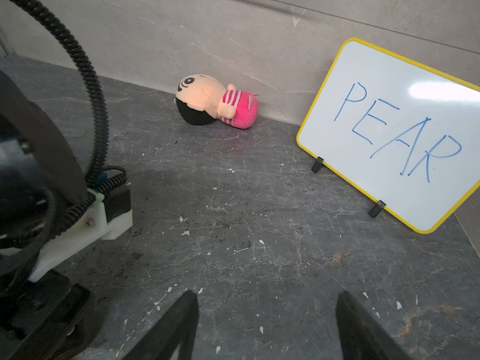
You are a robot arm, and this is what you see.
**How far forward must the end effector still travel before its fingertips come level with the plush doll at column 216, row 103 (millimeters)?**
398

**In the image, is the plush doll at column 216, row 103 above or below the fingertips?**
Above

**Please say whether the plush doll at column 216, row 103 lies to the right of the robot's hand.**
No

